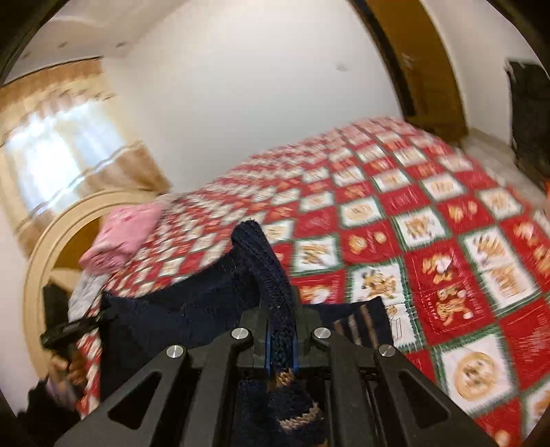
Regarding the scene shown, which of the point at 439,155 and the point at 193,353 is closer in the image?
the point at 193,353

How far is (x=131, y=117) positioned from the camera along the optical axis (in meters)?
1.546

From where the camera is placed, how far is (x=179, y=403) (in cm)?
4.9

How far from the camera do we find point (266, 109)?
5.282ft

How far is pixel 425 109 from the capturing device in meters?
1.242

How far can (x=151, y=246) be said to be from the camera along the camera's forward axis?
0.822 m

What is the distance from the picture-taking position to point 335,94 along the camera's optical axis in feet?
4.863

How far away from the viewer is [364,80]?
1.362 m

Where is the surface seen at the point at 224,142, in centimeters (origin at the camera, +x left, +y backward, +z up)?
(49.0, -178.0, 88.8)

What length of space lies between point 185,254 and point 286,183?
1.238ft

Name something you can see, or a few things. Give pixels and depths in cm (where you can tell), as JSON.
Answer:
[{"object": "garment", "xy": [193, 309]}, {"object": "pink pillow", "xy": [127, 233], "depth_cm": 89.7}]

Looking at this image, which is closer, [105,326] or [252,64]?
[105,326]

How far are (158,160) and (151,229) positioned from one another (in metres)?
1.230

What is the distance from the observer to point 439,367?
132mm

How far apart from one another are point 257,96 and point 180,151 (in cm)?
91.1

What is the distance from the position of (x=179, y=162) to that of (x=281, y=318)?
7.192 ft

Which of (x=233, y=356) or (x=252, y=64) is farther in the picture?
(x=252, y=64)

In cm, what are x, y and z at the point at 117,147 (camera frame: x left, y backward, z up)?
(135.3, -129.0, 76.9)
